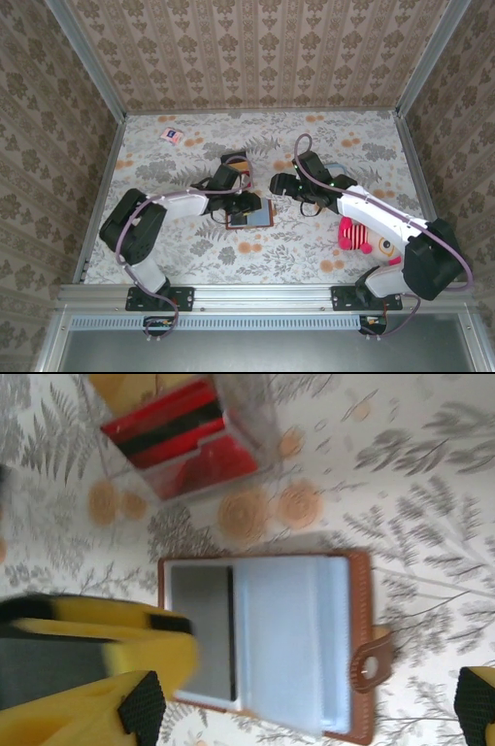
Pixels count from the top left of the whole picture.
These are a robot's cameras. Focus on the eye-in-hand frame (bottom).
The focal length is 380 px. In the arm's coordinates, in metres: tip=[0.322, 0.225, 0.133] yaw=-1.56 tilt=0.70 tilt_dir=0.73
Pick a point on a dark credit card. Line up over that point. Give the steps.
Dark credit card: pixel (201, 631)
Going straight down, the gripper lands at: (417, 622)
Error right in the image: about -0.137 m
Error up in the image: about -0.012 m
Image right, in the arm's axes = (cos(yaw), sin(yaw)) = (cos(-1.56), sin(-1.56)) = (0.011, -1.000)
Image up, in the arm's axes = (-sin(yaw), cos(yaw)) = (1.000, 0.011)
Move = error right * image right + error up * image up = -0.137 * (0.011, -1.000) + (-0.012) * (1.000, 0.011) = (-0.014, 0.137) m
New position = tip + move = (0.322, 0.225) + (-0.014, 0.137) = (0.308, 0.362) m
Distance to move = sqrt((-0.014)^2 + 0.137^2) = 0.138 m
Lined up to begin with (within 0.02 m)? 0.138 >= 0.02, so no
